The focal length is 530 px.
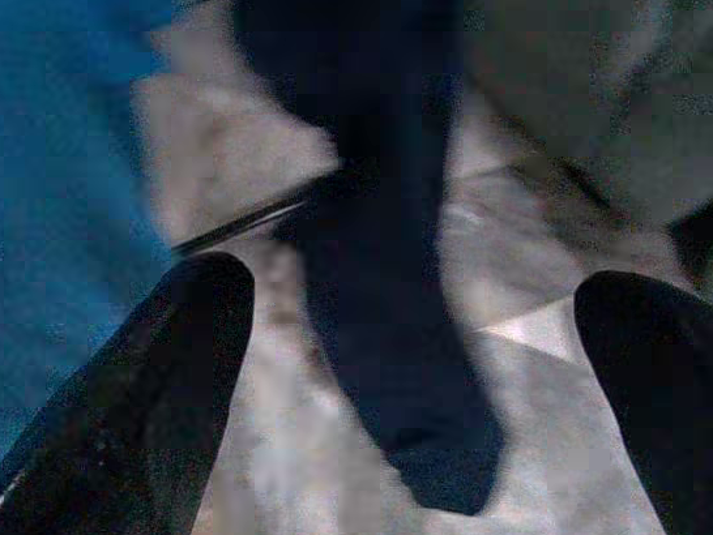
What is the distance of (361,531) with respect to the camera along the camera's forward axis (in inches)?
27.96

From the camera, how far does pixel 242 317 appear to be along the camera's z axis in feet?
0.330

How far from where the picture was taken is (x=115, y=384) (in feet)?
0.206

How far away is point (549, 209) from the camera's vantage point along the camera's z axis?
0.962m

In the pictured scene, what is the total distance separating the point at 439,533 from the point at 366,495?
0.109 metres

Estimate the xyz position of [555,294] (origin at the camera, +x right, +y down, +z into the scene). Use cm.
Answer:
(33.5, 4.6, 87.9)

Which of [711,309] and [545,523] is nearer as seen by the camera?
[711,309]

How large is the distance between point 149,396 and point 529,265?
0.900m

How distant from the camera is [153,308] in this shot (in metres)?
0.075

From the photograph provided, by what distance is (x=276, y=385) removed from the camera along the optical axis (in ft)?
2.638

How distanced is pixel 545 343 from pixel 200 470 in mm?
831

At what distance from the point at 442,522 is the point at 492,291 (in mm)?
363

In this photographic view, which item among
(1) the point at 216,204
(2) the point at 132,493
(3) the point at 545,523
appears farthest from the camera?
(1) the point at 216,204

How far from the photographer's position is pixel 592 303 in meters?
0.096

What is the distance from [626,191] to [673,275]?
0.575ft

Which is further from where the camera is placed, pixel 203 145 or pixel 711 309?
pixel 203 145

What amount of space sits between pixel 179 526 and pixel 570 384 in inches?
32.76

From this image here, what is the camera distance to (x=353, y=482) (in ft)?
2.427

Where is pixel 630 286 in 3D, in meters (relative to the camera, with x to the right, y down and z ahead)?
(0.045, 0.003, 0.086)

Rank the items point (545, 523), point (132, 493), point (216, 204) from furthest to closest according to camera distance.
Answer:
point (216, 204)
point (545, 523)
point (132, 493)

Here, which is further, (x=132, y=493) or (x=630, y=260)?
(x=630, y=260)

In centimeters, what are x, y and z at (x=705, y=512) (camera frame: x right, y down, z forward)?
(4.4, 3.1, 6.5)

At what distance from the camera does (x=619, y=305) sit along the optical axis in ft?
0.284
